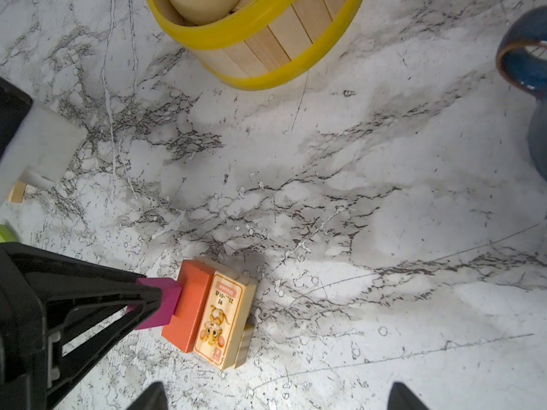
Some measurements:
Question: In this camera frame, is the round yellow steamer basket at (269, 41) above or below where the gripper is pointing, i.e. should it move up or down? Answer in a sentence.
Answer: The answer is up.

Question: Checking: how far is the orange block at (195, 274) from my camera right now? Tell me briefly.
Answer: 22.4 centimetres or so.

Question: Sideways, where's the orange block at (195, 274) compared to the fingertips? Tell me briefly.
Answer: 6.1 centimetres left.

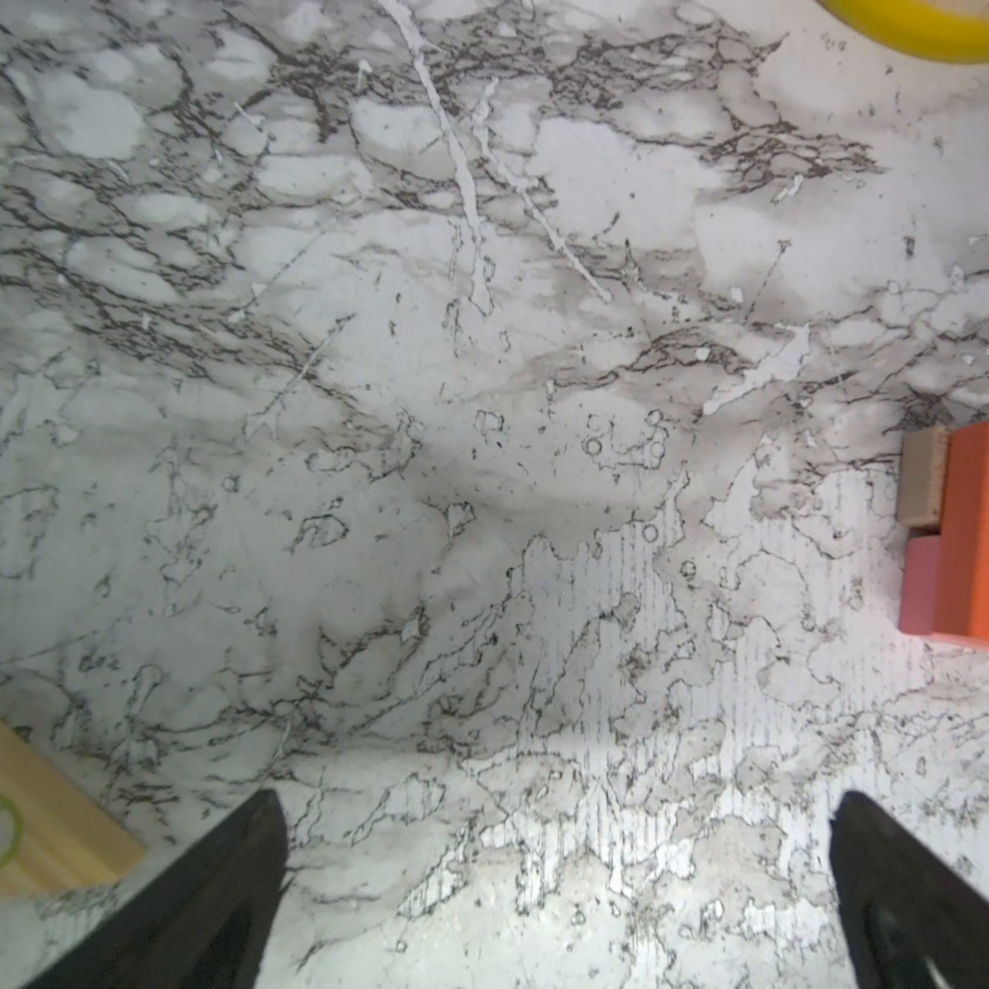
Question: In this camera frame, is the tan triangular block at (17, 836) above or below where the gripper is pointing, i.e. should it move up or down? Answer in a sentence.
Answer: The answer is down.

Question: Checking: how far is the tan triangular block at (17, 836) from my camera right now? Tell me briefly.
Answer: 12.8 centimetres or so.

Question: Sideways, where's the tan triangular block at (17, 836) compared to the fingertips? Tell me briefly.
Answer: 12.4 centimetres left.

